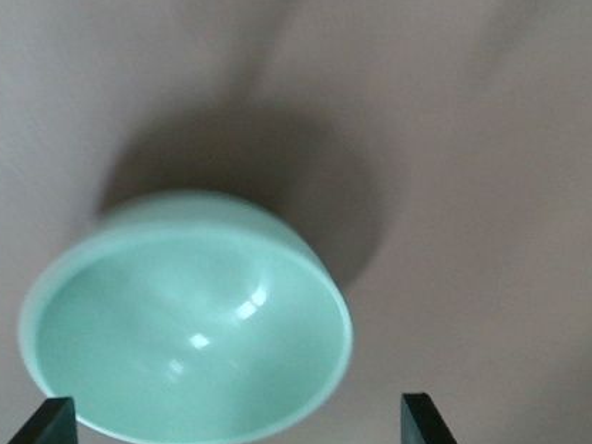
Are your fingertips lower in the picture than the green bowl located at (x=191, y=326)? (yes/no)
Yes.
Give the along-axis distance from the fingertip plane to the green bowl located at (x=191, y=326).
About 0.111 m.
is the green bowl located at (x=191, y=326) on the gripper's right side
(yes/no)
no
